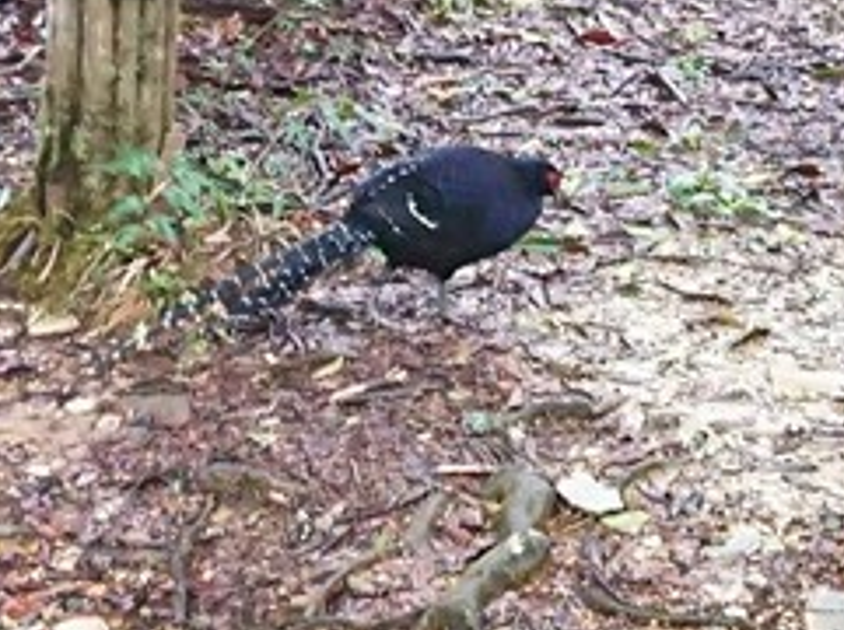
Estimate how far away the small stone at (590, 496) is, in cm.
334.4
